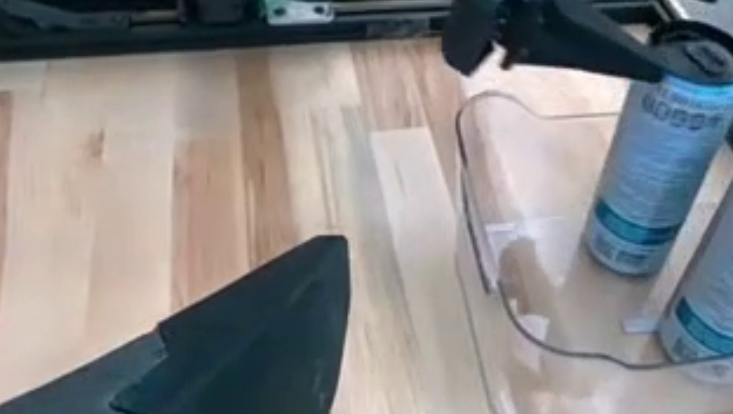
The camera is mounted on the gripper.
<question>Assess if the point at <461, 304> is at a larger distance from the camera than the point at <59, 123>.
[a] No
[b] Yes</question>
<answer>[a]</answer>
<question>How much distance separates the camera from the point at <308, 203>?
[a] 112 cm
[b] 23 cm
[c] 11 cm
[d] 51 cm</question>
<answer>[d]</answer>
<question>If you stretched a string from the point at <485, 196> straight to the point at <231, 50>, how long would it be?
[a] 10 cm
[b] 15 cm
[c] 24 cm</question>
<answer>[c]</answer>
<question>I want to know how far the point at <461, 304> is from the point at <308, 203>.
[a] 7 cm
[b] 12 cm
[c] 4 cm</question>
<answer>[b]</answer>
